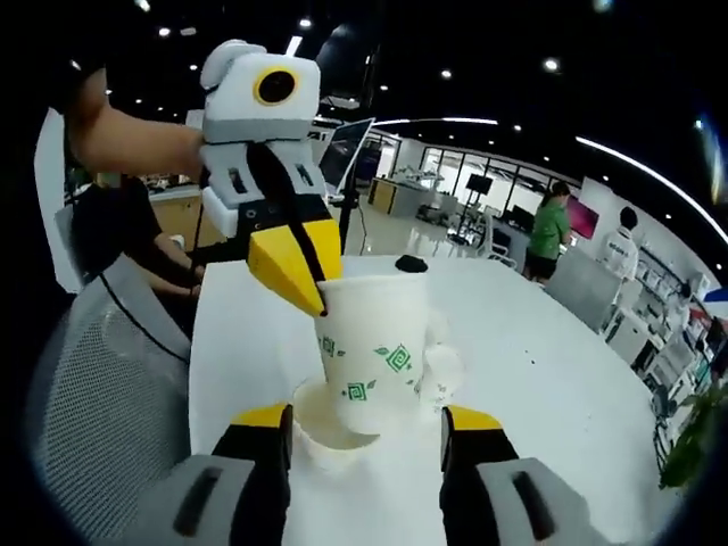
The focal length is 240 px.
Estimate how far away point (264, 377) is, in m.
0.28
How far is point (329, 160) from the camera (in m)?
0.74
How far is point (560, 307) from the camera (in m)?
0.76
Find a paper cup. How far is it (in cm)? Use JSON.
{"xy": [370, 334], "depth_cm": 10.7}
